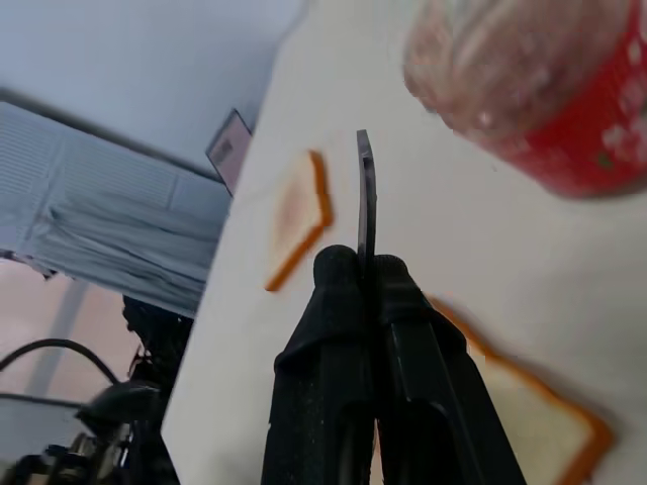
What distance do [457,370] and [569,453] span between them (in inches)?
3.34

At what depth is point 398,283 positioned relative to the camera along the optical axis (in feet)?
0.26

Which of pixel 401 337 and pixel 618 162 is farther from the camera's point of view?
pixel 618 162

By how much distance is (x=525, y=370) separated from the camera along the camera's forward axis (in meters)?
0.14

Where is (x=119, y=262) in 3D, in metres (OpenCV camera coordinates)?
(-0.613, 0.058, 1.217)

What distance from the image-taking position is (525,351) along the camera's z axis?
14.9cm

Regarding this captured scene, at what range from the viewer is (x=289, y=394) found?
0.06 metres

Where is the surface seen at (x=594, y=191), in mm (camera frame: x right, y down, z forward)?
(102, -19, 145)

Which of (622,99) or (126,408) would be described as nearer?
(622,99)

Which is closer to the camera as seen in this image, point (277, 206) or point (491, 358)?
point (491, 358)

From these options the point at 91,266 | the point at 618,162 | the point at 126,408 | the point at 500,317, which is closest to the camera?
the point at 618,162

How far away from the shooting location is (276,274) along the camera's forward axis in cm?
37.4

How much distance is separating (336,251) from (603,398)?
10.1cm

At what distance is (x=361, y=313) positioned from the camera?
70mm

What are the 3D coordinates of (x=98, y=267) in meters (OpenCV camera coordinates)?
(-0.669, 0.073, 1.198)

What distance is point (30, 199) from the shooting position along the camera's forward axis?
117.0 centimetres

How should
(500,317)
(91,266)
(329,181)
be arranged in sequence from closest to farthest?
(500,317) → (329,181) → (91,266)

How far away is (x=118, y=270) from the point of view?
3.988 ft

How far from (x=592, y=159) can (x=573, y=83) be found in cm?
3.2

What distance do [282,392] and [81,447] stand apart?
0.24m

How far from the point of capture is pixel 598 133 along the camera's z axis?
0.12m

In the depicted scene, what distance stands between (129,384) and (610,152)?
24.7 centimetres
